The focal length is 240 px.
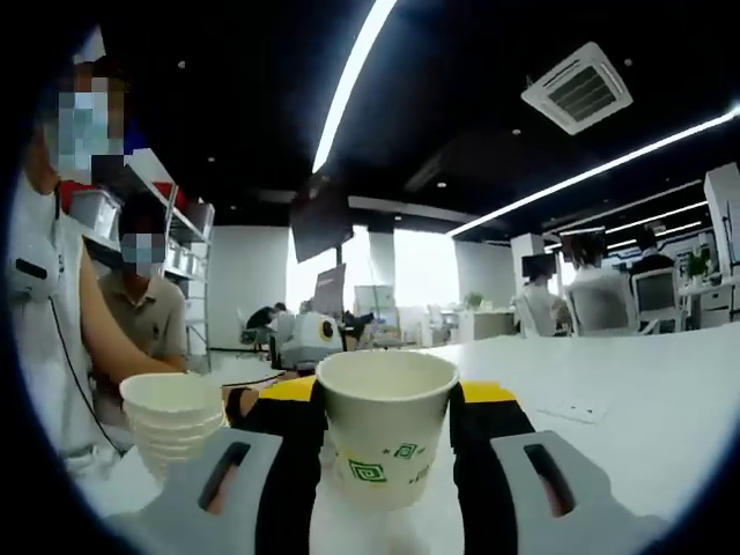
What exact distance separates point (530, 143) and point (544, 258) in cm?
180.1

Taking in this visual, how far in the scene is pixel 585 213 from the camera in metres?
4.19

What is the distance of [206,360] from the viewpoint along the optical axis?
9.658 ft

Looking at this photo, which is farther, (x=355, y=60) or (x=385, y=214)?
(x=385, y=214)

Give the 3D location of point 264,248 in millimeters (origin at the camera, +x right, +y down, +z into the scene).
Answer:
(-2457, -424, 4647)

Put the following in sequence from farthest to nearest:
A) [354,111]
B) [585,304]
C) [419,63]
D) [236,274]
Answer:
1. [236,274]
2. [354,111]
3. [419,63]
4. [585,304]

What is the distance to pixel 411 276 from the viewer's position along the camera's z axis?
5548 millimetres

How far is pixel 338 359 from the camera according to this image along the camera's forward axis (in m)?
0.12

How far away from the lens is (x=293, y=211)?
1.28 metres

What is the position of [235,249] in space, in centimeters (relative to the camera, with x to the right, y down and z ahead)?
(-306.7, -40.1, 442.5)

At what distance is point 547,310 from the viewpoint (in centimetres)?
169.9

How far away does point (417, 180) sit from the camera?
12.342 feet

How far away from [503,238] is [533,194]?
9.623 feet

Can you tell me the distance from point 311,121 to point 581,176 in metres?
3.75

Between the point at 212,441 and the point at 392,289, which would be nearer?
the point at 212,441

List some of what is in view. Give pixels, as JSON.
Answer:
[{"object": "white table", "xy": [648, 404]}]

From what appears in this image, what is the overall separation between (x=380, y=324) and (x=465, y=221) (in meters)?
3.59

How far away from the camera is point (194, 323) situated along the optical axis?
2.35 metres
